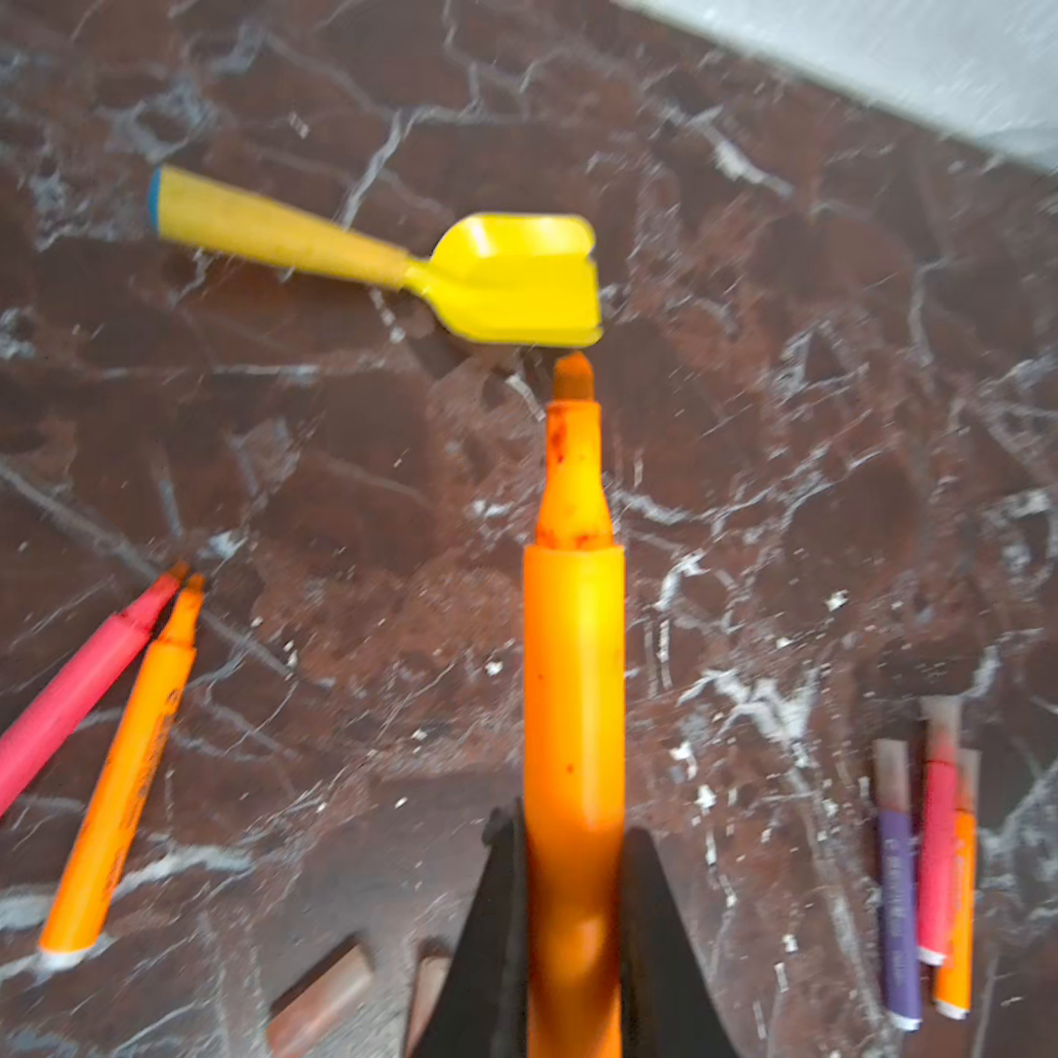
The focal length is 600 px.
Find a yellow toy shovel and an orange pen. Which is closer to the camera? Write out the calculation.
Yellow toy shovel: at (507, 280), depth ≈ 31.2 cm
Orange pen: at (572, 563), depth ≈ 8.2 cm
Depths: 8.2 < 31.2
Answer: orange pen
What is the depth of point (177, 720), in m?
0.23
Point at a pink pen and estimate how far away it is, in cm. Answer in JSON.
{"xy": [936, 875], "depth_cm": 33.6}
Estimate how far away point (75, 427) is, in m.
0.24
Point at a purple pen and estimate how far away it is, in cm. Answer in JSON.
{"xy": [901, 972], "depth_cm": 31.4}
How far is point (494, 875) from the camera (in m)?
0.08
